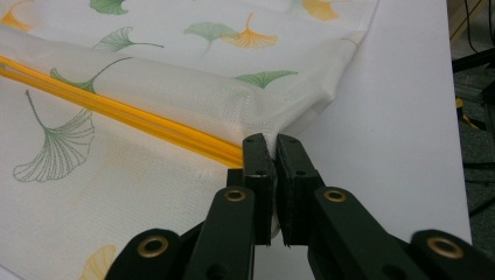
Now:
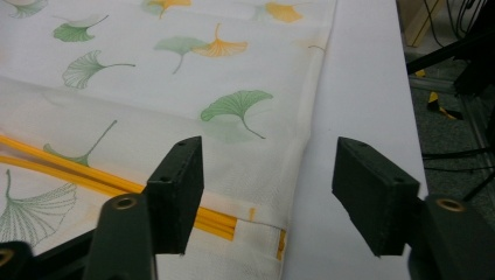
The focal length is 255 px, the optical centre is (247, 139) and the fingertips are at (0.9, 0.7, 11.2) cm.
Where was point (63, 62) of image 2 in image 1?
[96, 33]
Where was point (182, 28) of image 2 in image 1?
[212, 14]
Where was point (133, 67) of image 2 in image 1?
[162, 48]
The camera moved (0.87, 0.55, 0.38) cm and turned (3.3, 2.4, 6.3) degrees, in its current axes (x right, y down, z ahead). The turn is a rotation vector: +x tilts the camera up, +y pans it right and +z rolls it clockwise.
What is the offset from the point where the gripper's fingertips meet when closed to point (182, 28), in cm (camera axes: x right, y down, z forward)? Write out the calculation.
Same point in image 1: (212, 14)
Lens distortion: small
Without the rotation = (212, 14) rotated by (-3.3, -2.4, -6.3) degrees = (190, 36)
Parallax in x = 190 - 182 = 8 px, too small to triangulate
Depth by eye ≈ 27.3 cm
Right of the camera = (x - centre x) × depth / focal length = (182 - 247) × 27.3 / 255 = -7.0 cm
Down from the camera = (y - centre y) × depth / focal length = (28 - 139) × 27.3 / 255 = -11.9 cm
Offset = (right, down, depth) - fingertips = (-7.0, -11.9, 27.3) - (0.9, 0.7, 11.2) = (-7.9, -12.6, 16.1) cm
Would the fingertips close on that exact spot? no
